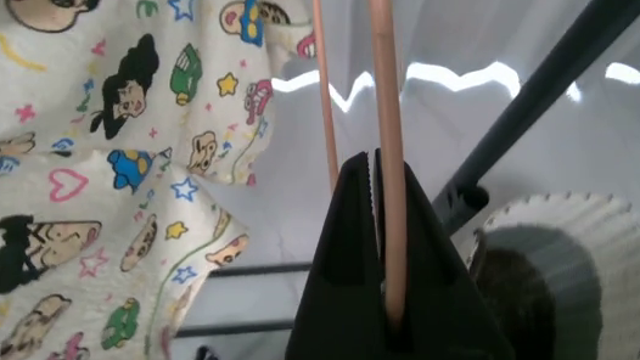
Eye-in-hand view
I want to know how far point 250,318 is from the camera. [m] That's 1.03 meters.
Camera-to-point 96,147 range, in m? I'd say 0.25 meters.
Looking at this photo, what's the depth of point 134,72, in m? I'd estimate 0.25 meters.
